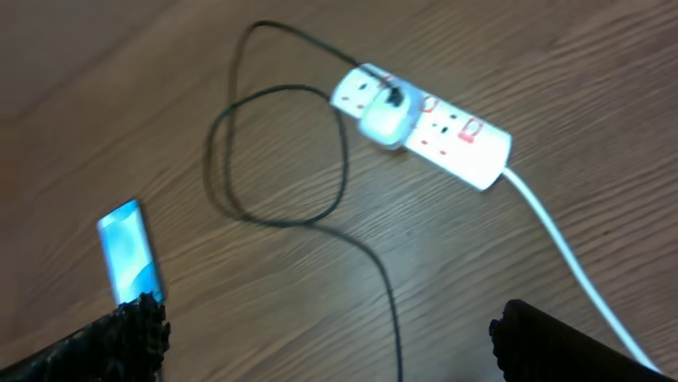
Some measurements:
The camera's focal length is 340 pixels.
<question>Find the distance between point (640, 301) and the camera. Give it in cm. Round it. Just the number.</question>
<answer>32</answer>
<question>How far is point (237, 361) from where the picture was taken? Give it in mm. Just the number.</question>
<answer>426</answer>
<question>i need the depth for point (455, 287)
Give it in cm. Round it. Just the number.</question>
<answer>37</answer>
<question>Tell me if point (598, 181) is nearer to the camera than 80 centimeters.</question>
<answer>yes</answer>
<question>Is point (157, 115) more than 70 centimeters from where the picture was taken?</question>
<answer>no</answer>
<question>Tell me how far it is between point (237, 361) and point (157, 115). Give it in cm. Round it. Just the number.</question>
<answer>38</answer>
